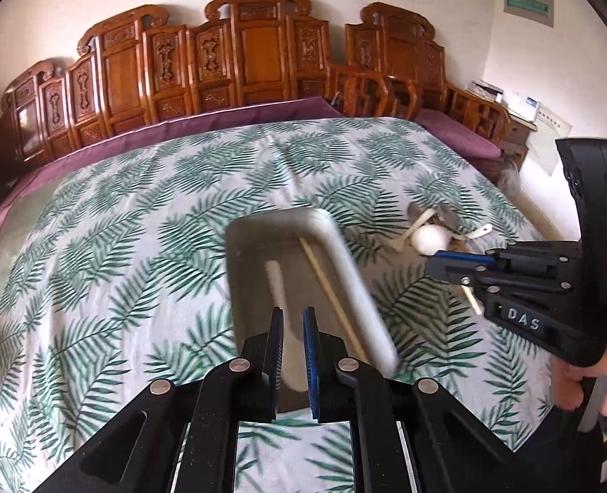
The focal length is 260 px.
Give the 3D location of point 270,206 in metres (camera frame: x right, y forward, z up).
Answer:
(-0.049, 0.381, 0.060)

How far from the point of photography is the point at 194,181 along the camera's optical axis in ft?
1.40

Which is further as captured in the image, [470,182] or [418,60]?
[418,60]

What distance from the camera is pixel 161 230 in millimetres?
340

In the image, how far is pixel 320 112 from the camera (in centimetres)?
101.3

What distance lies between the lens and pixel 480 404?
18.6 cm

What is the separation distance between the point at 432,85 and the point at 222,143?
4.745 ft

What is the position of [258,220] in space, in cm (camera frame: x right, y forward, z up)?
(-5.2, 29.1, 3.0)

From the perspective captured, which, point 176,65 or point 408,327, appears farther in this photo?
point 176,65

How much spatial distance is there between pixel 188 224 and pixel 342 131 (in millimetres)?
451

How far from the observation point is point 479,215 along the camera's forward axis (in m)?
0.41

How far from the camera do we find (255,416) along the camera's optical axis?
0.214ft

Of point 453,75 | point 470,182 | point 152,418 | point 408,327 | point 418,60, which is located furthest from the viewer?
point 453,75

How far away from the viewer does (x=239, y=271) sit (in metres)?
0.29

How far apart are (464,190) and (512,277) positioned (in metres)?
0.43

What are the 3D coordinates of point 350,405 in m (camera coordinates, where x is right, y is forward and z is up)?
(0.015, 0.066, -0.048)

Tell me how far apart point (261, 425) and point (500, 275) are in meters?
0.22

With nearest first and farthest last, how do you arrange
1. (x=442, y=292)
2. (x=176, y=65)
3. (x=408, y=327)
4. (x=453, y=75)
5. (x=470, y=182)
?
(x=408, y=327) < (x=442, y=292) < (x=470, y=182) < (x=176, y=65) < (x=453, y=75)

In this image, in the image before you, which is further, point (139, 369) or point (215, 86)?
point (215, 86)

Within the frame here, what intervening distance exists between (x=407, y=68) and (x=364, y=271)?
4.835 feet

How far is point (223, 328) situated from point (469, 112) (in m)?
1.61

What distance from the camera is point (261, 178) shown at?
1.426ft

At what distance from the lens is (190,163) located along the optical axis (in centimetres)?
47.3
